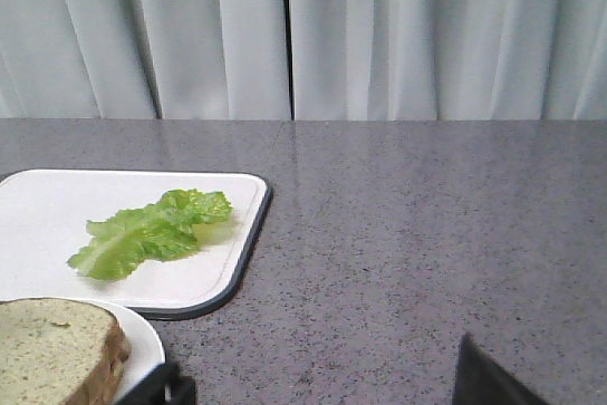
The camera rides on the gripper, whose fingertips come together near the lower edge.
Relative to the gripper, the bread is on the left.
In the left-right direction, the lettuce is displaced from the claw by 15 centimetres to the left.
The approach depth from the fingertips to the lettuce is about 37 centimetres.
